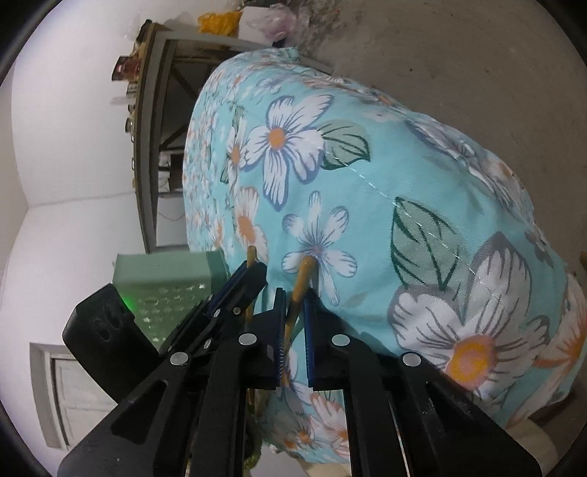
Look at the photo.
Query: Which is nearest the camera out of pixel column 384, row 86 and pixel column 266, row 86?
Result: pixel column 266, row 86
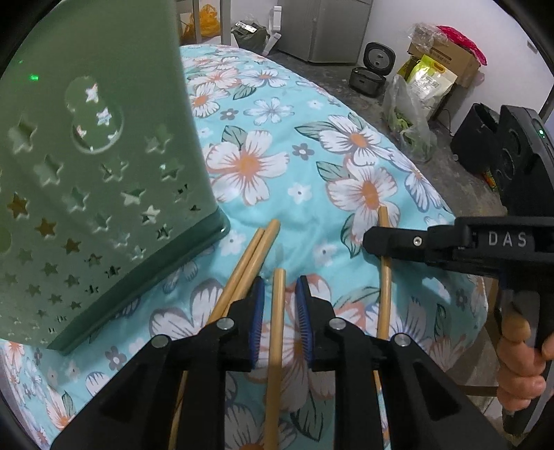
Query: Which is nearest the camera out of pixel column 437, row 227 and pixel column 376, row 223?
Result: pixel column 437, row 227
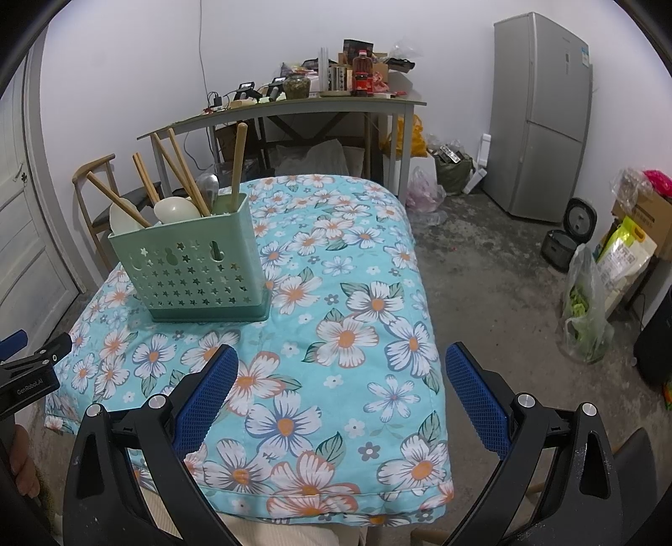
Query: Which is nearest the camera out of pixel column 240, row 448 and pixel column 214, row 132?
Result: pixel column 240, row 448
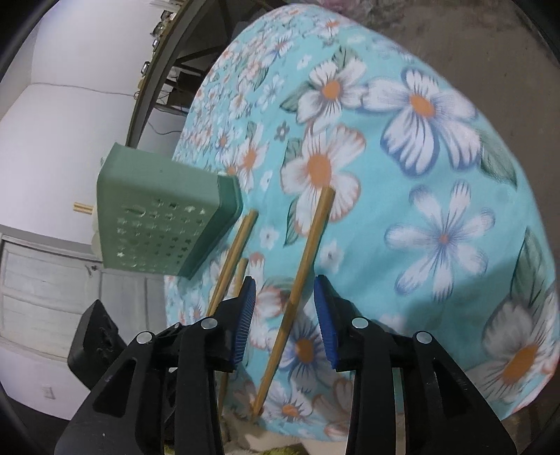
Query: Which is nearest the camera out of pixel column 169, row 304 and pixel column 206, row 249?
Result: pixel column 206, row 249
